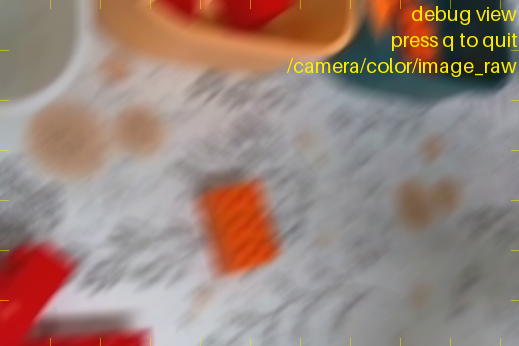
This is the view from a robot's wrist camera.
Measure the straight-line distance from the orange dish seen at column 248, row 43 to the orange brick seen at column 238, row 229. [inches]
About 4.0 inches.
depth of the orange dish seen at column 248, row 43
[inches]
About 13.6 inches.
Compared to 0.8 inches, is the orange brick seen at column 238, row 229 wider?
Yes.
